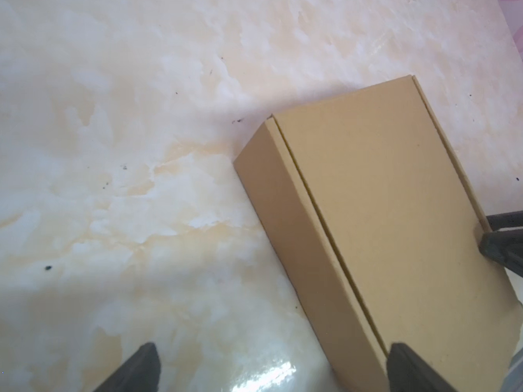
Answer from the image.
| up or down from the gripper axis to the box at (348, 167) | Up |
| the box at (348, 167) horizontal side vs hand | Right |
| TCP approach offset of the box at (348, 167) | 8.1 cm |
